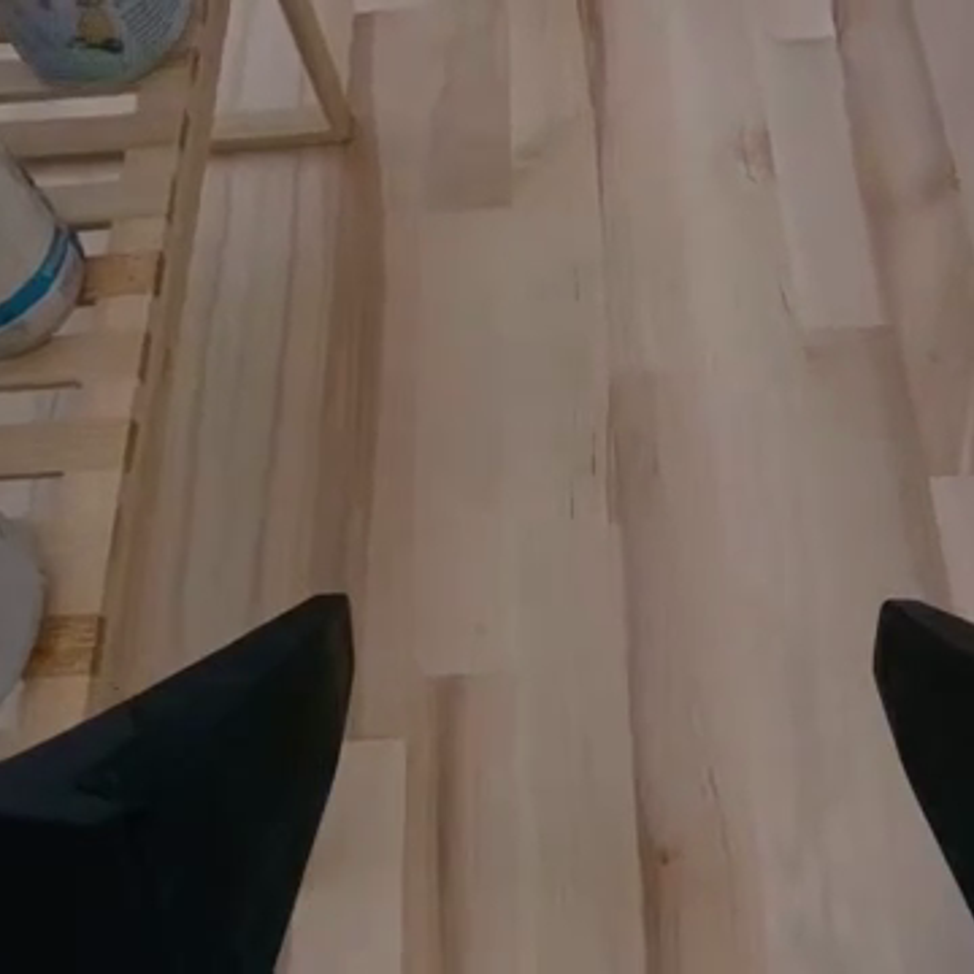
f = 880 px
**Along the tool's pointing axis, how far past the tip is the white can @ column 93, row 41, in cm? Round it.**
Approximately 20 cm.

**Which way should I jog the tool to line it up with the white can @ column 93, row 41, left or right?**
I'd say left.

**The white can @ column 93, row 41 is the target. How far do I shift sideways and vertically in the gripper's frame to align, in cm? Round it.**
Move 15 cm to the left and 10 cm up.

